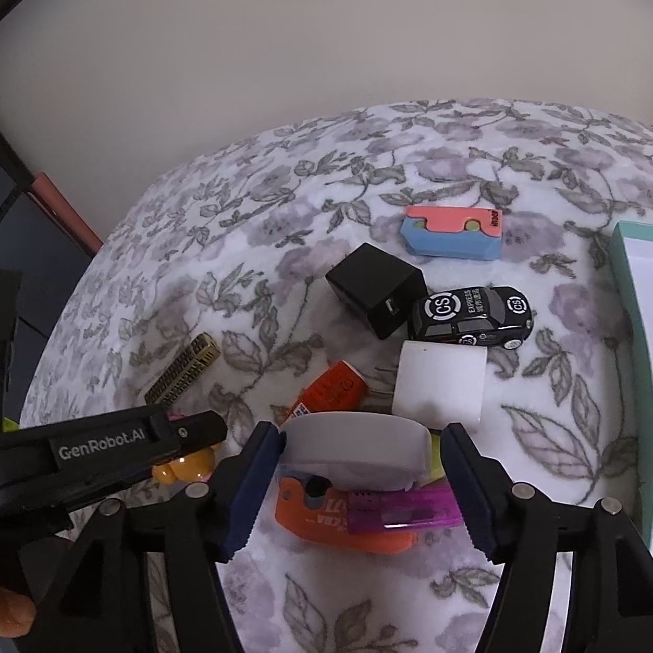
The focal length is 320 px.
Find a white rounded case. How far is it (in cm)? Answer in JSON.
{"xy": [356, 453], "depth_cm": 10.4}
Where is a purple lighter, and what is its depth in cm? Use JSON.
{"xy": [403, 509], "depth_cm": 12.2}
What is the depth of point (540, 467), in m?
0.134
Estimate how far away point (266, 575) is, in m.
0.146
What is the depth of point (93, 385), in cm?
29.3
